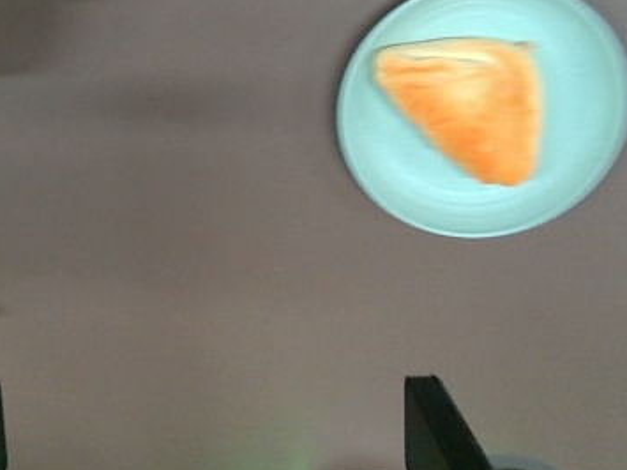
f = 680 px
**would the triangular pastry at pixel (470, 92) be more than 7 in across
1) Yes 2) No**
2

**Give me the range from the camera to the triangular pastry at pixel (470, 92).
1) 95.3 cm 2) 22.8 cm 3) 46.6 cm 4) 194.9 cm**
3

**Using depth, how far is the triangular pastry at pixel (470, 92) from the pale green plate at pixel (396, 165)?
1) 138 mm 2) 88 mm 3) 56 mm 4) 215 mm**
2

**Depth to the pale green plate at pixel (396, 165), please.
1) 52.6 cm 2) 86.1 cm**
1

